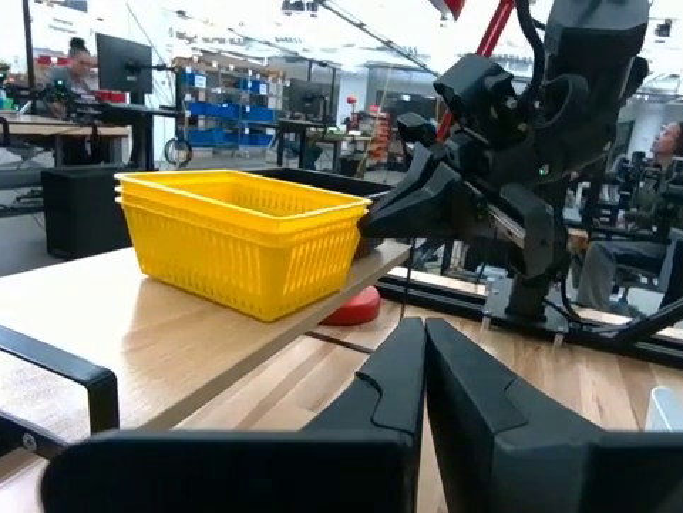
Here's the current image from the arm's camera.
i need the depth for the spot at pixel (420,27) 4.29m
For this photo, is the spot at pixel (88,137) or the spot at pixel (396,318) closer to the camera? the spot at pixel (396,318)
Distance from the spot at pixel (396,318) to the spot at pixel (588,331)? 0.28m
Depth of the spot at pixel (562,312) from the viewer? 0.67m
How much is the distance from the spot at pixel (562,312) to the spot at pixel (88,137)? 3.56m
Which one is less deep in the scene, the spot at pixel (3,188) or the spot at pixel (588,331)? the spot at pixel (588,331)
